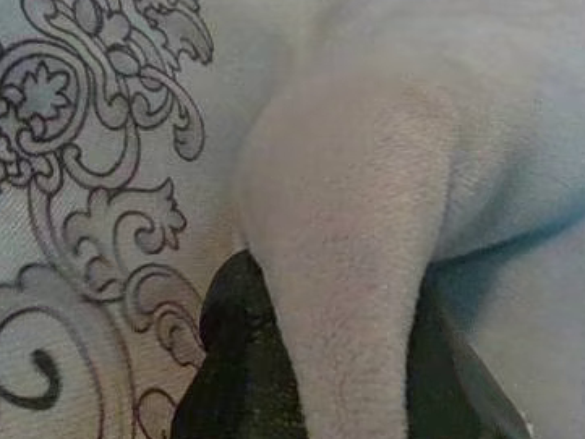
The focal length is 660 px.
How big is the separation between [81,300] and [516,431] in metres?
0.07

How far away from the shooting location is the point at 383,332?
6.4 cm

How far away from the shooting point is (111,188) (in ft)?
0.42

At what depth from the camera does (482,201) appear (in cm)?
8.6

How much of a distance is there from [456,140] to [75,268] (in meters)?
0.07

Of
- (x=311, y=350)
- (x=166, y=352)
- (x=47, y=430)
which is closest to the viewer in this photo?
(x=311, y=350)

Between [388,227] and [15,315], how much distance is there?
0.06 m

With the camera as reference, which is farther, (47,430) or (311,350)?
(47,430)

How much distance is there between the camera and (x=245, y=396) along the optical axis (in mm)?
61

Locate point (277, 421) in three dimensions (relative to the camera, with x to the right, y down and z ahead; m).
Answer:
(-0.001, 0.019, 0.060)

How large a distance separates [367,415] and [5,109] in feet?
0.31

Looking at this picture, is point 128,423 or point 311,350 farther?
point 128,423

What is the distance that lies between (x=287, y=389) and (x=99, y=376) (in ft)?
0.18

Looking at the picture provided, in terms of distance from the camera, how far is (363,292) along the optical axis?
0.07m

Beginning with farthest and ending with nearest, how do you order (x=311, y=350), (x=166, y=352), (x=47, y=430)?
(x=166, y=352) > (x=47, y=430) > (x=311, y=350)

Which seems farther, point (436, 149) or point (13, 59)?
point (13, 59)

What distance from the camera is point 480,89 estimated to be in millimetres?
90

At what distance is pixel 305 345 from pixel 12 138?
0.08 metres

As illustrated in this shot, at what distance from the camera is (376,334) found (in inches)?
2.52

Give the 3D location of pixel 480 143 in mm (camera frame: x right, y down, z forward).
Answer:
(24, -10, 86)

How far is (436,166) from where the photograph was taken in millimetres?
78

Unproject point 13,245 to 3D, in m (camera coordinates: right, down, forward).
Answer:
(-0.046, 0.004, 0.108)

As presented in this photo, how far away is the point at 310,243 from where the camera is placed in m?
0.07
